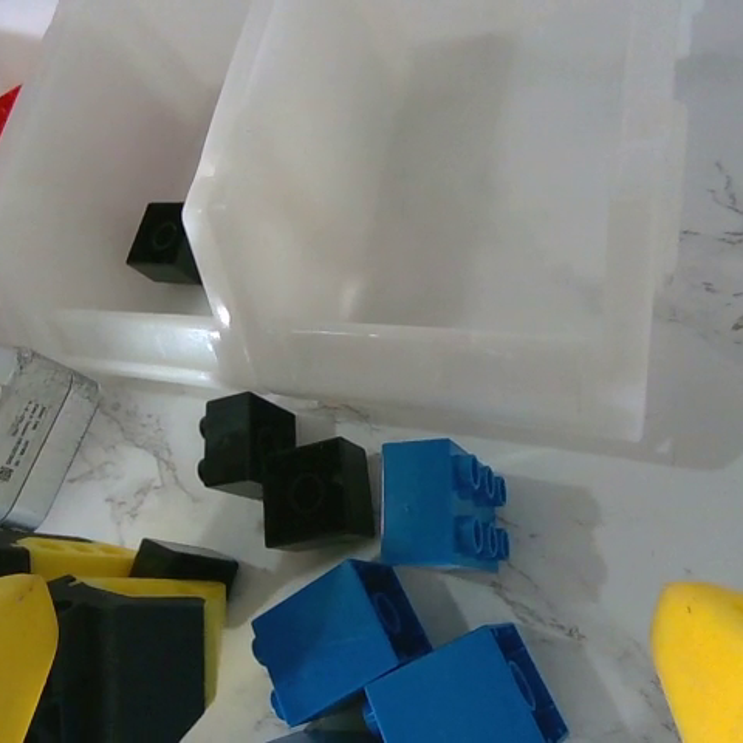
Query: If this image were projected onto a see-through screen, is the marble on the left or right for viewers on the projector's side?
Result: right
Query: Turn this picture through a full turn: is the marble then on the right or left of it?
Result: right
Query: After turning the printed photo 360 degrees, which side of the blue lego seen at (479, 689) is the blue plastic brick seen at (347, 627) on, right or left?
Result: left
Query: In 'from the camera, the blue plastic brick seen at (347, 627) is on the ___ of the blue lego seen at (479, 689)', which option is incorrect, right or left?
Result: right
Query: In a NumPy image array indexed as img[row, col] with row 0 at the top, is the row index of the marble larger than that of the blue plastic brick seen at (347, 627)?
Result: no
